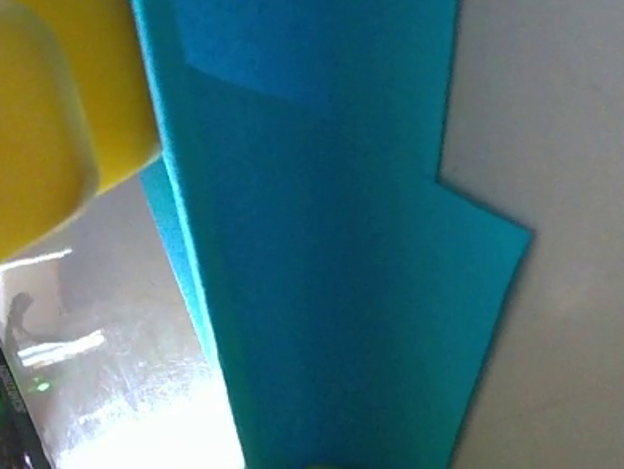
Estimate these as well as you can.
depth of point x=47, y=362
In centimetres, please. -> 27.9 centimetres
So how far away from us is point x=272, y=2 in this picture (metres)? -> 0.062 metres
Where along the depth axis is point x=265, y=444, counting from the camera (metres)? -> 0.078 metres
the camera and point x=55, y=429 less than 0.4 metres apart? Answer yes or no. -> yes
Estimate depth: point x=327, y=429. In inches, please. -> 3.2 inches
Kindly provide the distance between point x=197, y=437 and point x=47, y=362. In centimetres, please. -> 16.6 centimetres
